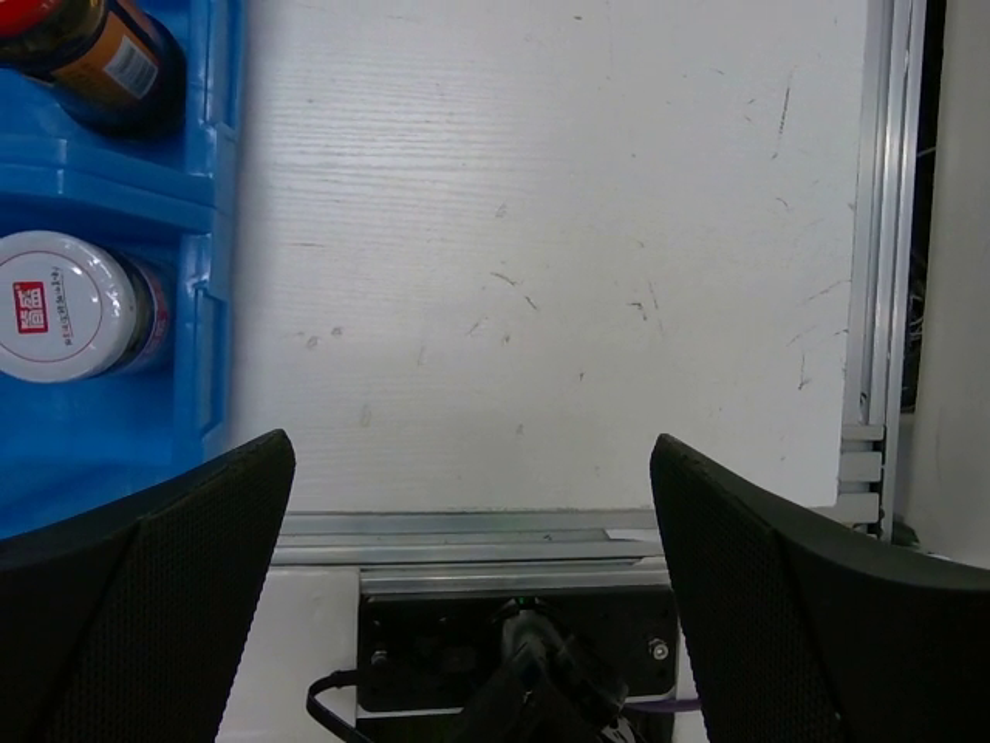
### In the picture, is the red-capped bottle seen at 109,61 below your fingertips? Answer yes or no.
No

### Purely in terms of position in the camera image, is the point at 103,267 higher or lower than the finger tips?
Higher

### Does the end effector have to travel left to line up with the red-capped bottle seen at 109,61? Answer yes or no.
Yes

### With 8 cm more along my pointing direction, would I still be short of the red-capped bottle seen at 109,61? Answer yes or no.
Yes

